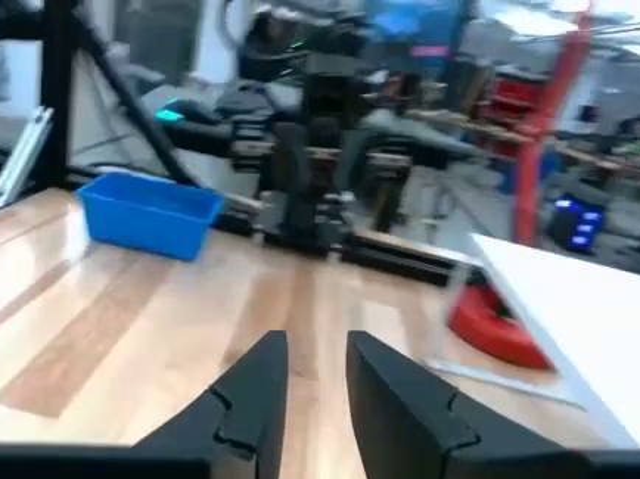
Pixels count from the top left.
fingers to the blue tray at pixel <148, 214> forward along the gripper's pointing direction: 0.417 m
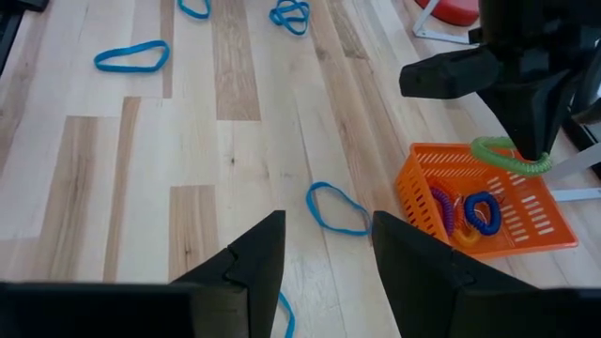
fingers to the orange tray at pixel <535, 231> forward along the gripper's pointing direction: 0.180 m
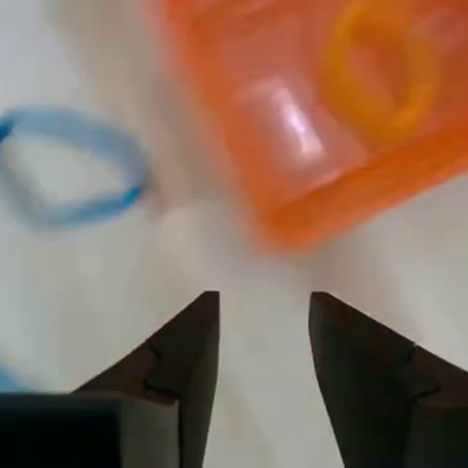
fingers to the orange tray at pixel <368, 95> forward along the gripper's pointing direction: 0.099 m
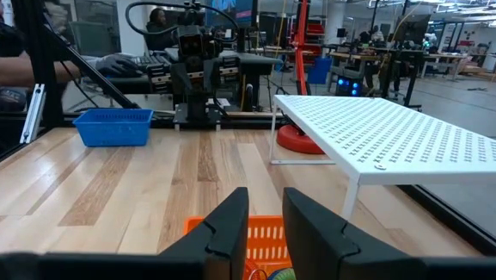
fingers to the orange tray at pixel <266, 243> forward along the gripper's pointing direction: 0.157 m
